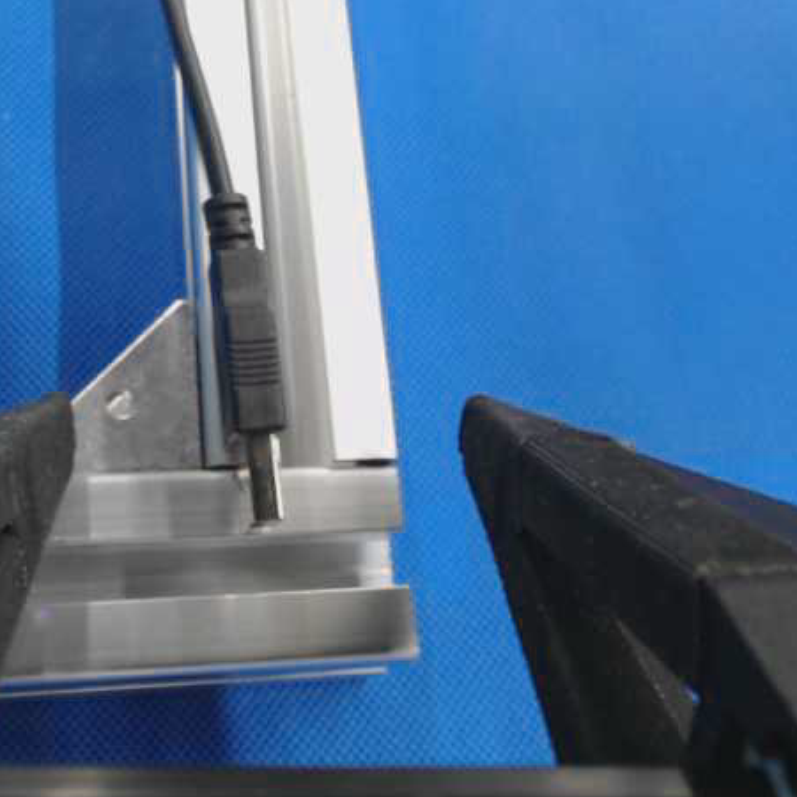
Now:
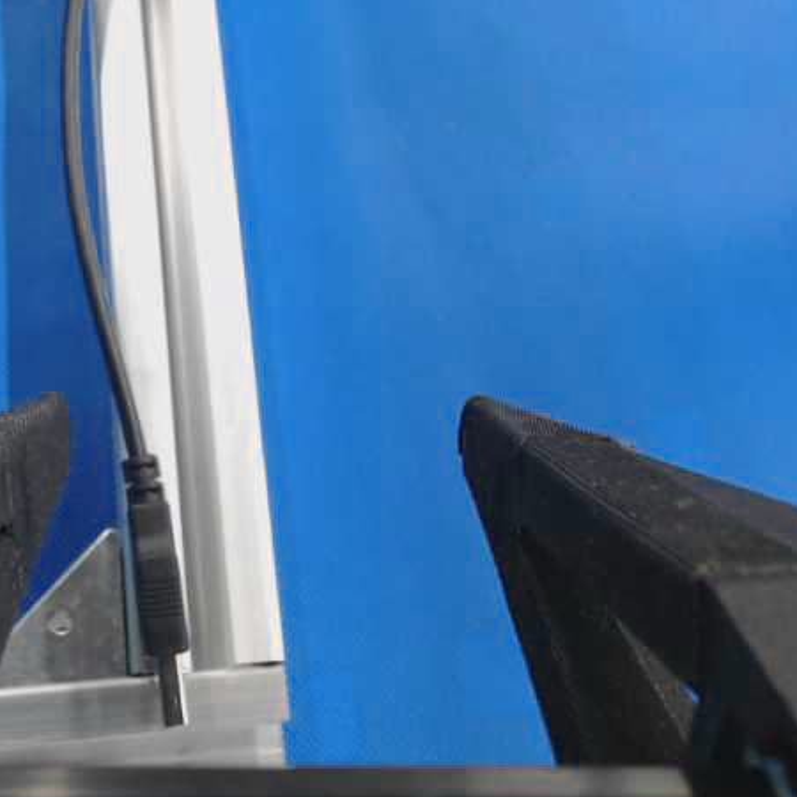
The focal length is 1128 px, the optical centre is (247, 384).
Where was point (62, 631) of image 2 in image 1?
[124, 415]
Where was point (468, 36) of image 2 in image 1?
out of view
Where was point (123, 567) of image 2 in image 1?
[198, 342]
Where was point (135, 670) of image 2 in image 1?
[214, 460]
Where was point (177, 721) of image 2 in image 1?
[271, 514]
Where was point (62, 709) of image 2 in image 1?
[124, 503]
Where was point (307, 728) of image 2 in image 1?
[409, 559]
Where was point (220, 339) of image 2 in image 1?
[316, 83]
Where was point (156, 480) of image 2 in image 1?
[246, 224]
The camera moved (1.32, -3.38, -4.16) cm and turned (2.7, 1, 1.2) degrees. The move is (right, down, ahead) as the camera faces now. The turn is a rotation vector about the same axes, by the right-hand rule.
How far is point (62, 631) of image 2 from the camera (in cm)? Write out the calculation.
In image 1: (124, 415)
Lens distortion: small
Corrected for the turn = (124, 415) rotated by (-2.7, -1, -1.2) degrees = (105, 471)
Disparity in y = 471 - 631 = -160 px
Pixels from centre = 471 - 384 = 87 px
Depth = (focal length * move down - pixels from centre * move ahead) / disparity = (1128 * (-3.38) - 87 * (-4.16)) / (-160) = (-3812.64 - (-361.92)) / (-160) = -3450.72 / (-160) = 21.6 cm
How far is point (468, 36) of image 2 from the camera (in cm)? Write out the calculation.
In image 1: out of view, so can't triangulate
Depth by eye ~ 32.5 cm
